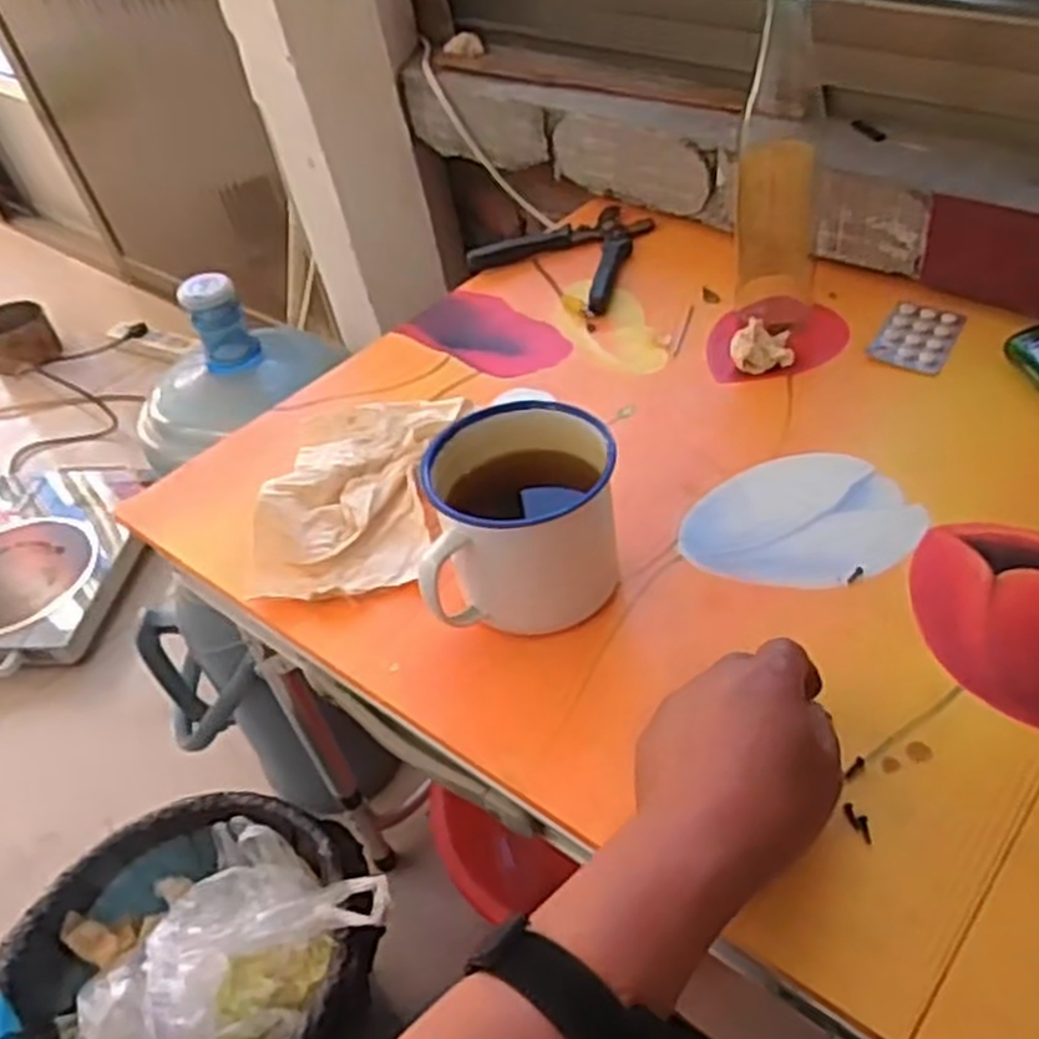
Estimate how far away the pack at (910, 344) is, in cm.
74.8
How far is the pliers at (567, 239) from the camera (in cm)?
87.6
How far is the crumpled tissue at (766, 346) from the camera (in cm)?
73.2
